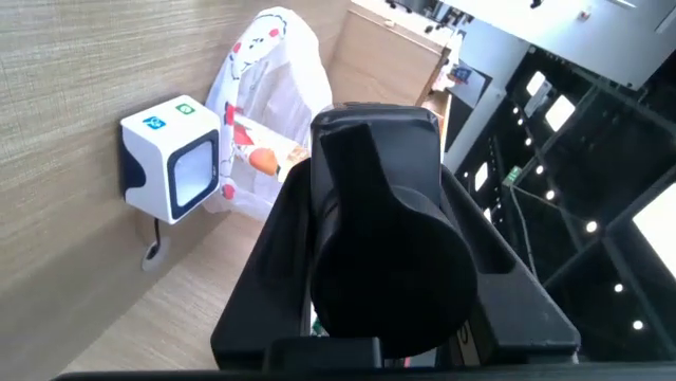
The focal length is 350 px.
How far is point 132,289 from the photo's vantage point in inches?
20.52

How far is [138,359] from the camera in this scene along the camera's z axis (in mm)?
492

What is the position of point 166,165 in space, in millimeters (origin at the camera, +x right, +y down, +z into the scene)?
(-169, -24, 341)

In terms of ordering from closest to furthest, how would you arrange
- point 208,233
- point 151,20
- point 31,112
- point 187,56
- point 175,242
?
point 31,112 < point 151,20 < point 187,56 < point 175,242 < point 208,233

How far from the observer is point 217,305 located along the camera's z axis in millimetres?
592

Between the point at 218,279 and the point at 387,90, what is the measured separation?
612 millimetres

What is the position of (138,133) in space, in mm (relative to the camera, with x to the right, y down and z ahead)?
(-189, -53, 328)

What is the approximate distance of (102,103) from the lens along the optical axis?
0.308 m

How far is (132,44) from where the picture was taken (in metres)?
0.306

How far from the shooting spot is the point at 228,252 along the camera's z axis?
0.677 metres

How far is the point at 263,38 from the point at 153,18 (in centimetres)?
13.6

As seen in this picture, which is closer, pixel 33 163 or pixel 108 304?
pixel 33 163

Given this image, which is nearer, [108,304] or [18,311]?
[18,311]

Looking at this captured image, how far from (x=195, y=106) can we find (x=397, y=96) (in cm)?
61.9

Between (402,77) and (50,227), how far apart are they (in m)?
0.778

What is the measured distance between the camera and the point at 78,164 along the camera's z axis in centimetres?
31.7

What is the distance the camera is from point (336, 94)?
944 millimetres

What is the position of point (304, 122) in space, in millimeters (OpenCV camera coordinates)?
(-57, -119, 609)

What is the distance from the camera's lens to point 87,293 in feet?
1.390

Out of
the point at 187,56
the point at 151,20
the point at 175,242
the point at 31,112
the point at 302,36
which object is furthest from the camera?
the point at 175,242

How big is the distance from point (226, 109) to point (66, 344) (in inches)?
14.17

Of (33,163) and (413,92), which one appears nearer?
(33,163)

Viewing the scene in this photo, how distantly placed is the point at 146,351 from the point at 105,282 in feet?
0.430
